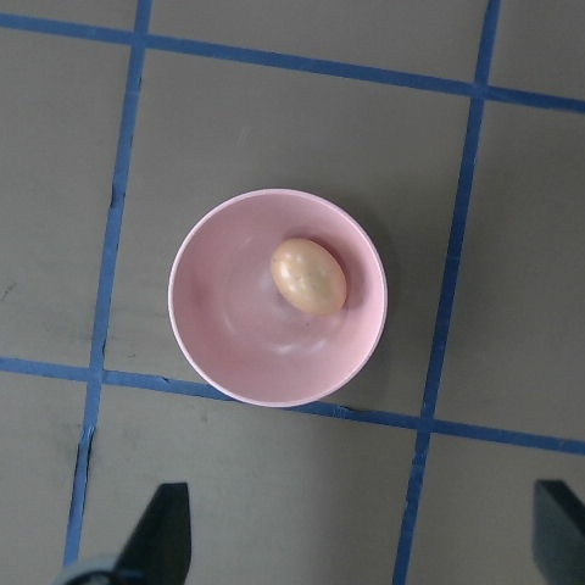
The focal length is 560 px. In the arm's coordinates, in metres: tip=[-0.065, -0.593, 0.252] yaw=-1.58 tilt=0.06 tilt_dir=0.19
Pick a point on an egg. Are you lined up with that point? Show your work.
Egg: pixel (308, 279)
Spot straight below the gripper: (337, 368)
Offset right in the picture ≈ -0.018 m
Offset up in the picture ≈ 0.057 m
Picture right, in the arm's axes = (cos(yaw), sin(yaw)) = (cos(-1.58), sin(-1.58)) = (-0.009, -1.000)
Picture up, in the arm's axes = (-sin(yaw), cos(yaw)) = (1.000, -0.009)
Move = offset right · picture right + offset up · picture up = -0.018 · (-0.009, -1.000) + 0.057 · (1.000, -0.009) = (0.057, 0.017) m
Goal = tip + move = (-0.065, -0.593) + (0.057, 0.017) = (-0.008, -0.576) m
Distance to move = √(0.057² + 0.017²) = 0.059 m
Lined up (within 0.02 m)? 0.059 ≥ 0.02, so no
